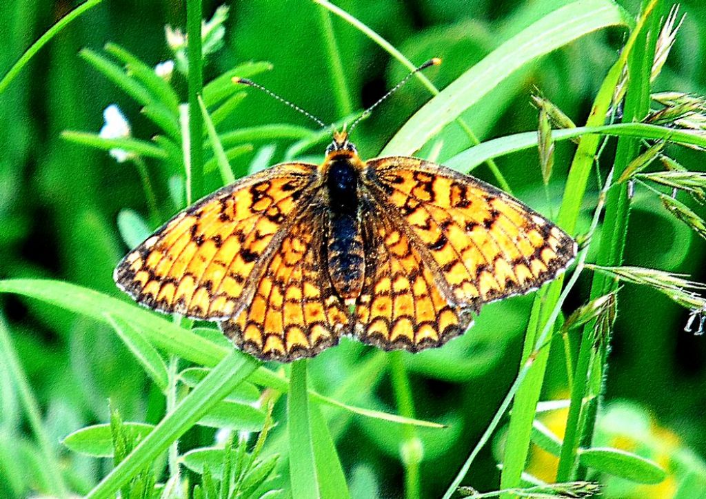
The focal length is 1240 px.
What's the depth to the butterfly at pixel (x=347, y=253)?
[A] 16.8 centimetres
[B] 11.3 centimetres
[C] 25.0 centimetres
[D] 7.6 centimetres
B
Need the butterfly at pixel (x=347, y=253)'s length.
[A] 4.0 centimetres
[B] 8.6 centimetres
A
